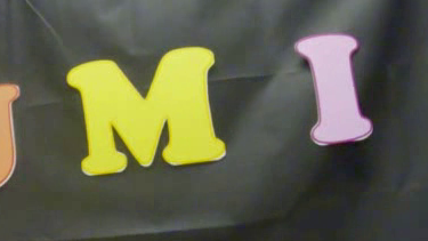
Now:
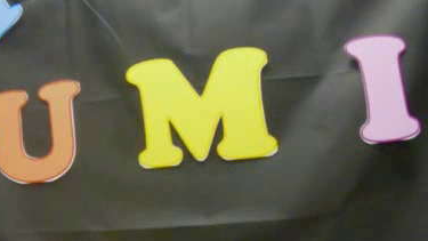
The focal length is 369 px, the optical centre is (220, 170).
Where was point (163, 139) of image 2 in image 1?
[107, 145]
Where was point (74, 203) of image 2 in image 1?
[17, 214]
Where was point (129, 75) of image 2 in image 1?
[70, 78]
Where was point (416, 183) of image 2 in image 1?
[367, 184]
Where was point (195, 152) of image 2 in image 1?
[140, 157]
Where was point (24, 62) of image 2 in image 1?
out of view
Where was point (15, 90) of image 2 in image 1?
out of view
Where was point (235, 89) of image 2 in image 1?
[181, 91]
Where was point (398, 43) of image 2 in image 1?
[351, 42]
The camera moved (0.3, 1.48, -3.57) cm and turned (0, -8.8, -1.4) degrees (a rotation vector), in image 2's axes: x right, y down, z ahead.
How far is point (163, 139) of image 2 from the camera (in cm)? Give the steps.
Match in image 1: (107, 145)
Lens distortion: too large to triangulate
Estimated depth ≈ 92.0 cm
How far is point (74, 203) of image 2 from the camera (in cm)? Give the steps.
Match in image 1: (17, 214)
Lens distortion: too large to triangulate
Estimated depth ≈ 95.4 cm
